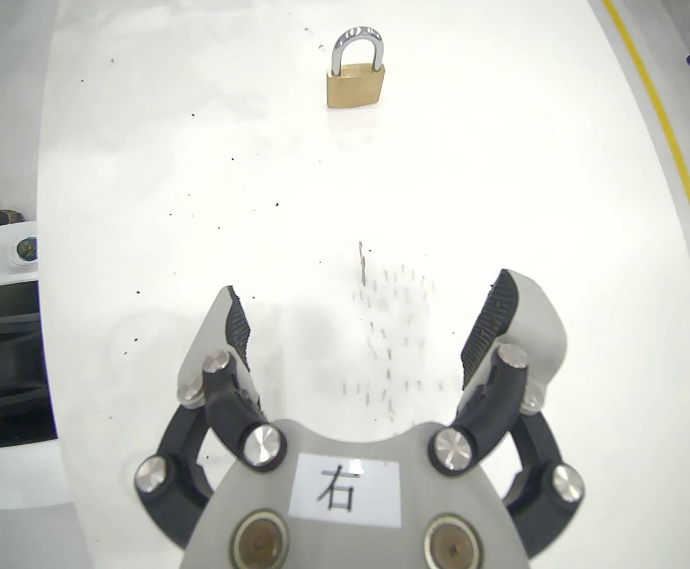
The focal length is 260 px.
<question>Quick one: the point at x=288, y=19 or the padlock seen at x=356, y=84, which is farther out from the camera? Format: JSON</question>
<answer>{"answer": "point at x=288, y=19"}</answer>
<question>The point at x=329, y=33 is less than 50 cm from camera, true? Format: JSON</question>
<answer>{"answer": true}</answer>
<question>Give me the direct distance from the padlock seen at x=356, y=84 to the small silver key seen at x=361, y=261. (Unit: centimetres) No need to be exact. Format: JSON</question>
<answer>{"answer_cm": 14}</answer>
